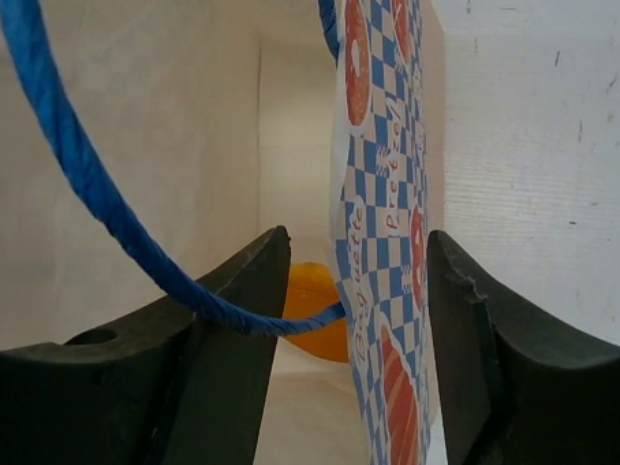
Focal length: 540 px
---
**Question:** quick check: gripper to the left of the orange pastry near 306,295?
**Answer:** No

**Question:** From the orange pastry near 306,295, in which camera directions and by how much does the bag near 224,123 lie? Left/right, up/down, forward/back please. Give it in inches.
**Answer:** 2.1 left, 4.7 up, 0.8 back

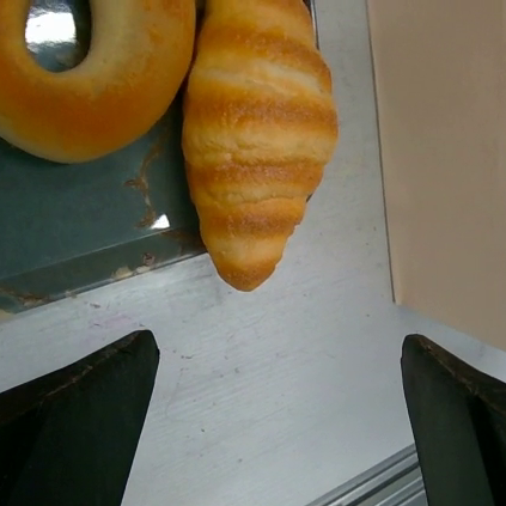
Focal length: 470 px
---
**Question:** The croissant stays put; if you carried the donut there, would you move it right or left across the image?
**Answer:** right

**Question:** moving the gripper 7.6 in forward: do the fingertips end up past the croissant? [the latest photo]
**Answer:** Yes

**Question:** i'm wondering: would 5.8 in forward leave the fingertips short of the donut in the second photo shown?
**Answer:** No

